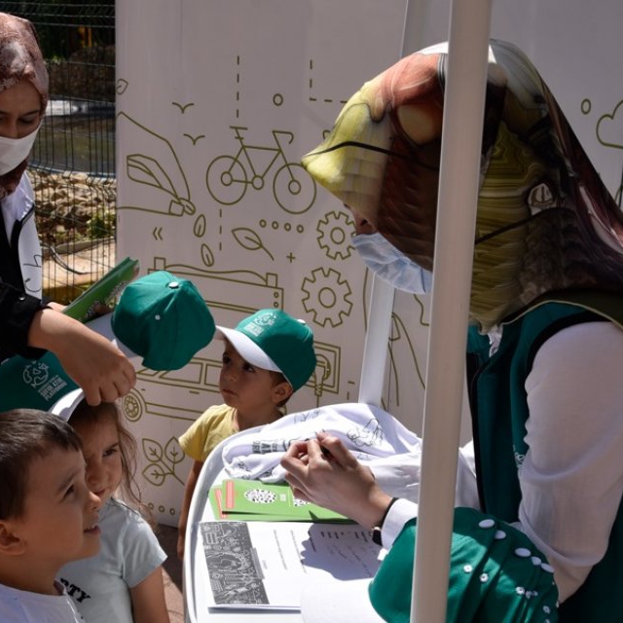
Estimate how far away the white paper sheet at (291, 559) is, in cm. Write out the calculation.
Opposite edges: (192, 566), (378, 566)
Physical size ≈ 33.2 cm
Size in pixels = 378 − 192 = 186 px
Focal length ≈ 1110 px
Distance = focal length × physical size ÷ size in pixels = 1110 × 33.2 ÷ 186 = 198.1 cm
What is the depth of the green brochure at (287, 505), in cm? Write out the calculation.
Opposite edges: (212, 510), (349, 520)
Physical size ≈ 27.0 cm
Size in pixels = √((349 − 212)² + (520 − 510)²) = 137 px
Distance = focal length × physical size ÷ size in pixels = 1110 × 27.0 ÷ 137 = 218.8 cm
